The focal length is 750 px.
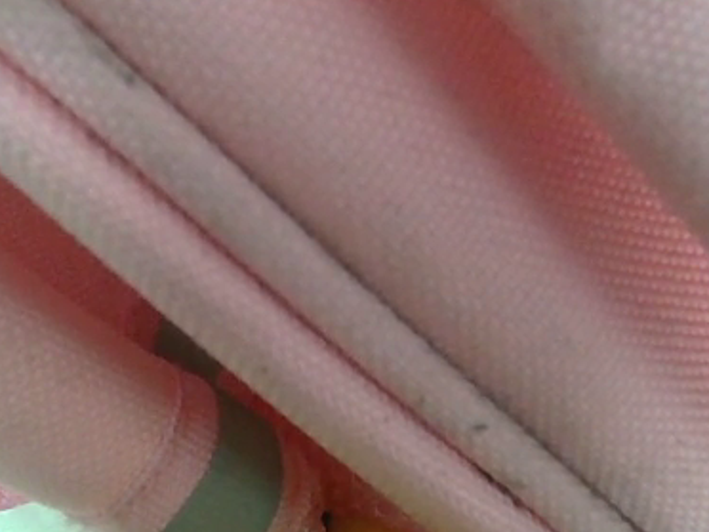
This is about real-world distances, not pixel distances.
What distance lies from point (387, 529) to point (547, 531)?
0.066ft

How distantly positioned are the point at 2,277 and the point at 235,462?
27 mm

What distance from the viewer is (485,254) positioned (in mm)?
62

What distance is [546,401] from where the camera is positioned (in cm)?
6.6

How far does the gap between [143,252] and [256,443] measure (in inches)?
1.07

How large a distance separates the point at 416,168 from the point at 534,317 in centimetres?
1.6

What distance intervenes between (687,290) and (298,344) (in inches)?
1.33

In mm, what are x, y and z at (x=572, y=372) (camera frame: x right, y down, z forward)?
(19, 9, 65)

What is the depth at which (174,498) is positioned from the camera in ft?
0.224

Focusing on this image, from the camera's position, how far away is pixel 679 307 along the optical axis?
0.218ft

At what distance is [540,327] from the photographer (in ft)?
0.211

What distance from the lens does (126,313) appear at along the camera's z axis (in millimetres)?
76

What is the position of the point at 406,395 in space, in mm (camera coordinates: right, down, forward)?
(4, 11, 64)

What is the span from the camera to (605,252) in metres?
0.065

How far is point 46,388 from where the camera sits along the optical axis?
0.205ft

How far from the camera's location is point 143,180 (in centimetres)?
5.5

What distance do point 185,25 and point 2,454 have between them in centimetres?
3.9

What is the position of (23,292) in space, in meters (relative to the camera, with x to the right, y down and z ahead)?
(-0.029, 0.002, 0.064)
